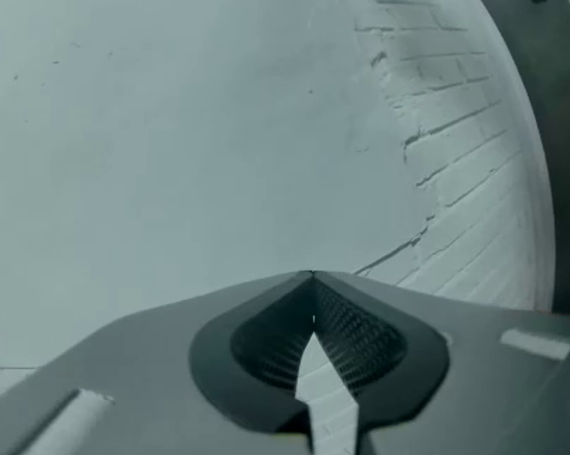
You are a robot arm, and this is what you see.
Distance of the surface at (387, 155) from the lens?
A: 9.9 inches
B: 5.7 inches
C: 17.0 inches
=> A
Please determine whether the surface at (196, 223) is closer to the camera than the surface at (514, 230).
A: No
B: Yes
=> B
Tell me if the surface at (189, 30) is beyond 16 inches from the camera.
A: Yes
B: No
=> B
distance camera the surface at (237, 189)
A: 33.9 inches
B: 9.3 inches
C: 17.8 inches
D: 64.7 inches
=> B
Please verify whether the lens is less than 6.1 inches from the surface at (209, 120).
A: No
B: Yes
=> A
How far from the camera would you say the surface at (151, 273) is?
A: 21.2 inches
B: 14.2 inches
C: 9.5 inches
D: 31.8 inches
=> C
